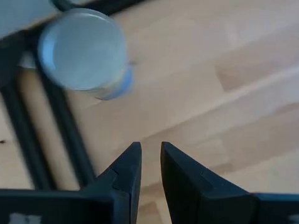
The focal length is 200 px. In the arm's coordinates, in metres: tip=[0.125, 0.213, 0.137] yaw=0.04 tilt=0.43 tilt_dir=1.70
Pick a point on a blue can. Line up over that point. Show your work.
Blue can: pixel (85, 53)
Where the gripper would land: (143, 139)
Gap right in the image ≈ -0.050 m
Gap up in the image ≈ 0.075 m
Image right, in the arm's axes = (cos(yaw), sin(yaw)) = (cos(0.04), sin(0.04)) = (0.999, 0.040)
Image up, in the arm's axes = (-sin(yaw), cos(yaw)) = (-0.040, 0.999)
Move = gap right · image right + gap up · image up = -0.050 · (0.999, 0.040) + 0.075 · (-0.040, 0.999) = (-0.053, 0.073) m
Goal = tip + move = (0.125, 0.213) + (-0.053, 0.073) = (0.072, 0.286) m
Distance to move = √((-0.053)² + 0.073²) = 0.090 m
Lined up already (within 0.02 m)? 0.090 ≥ 0.02, so no
